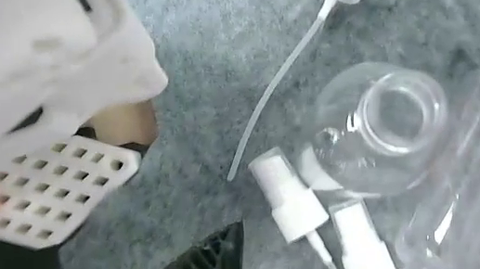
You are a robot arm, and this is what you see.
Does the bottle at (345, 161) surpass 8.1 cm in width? no
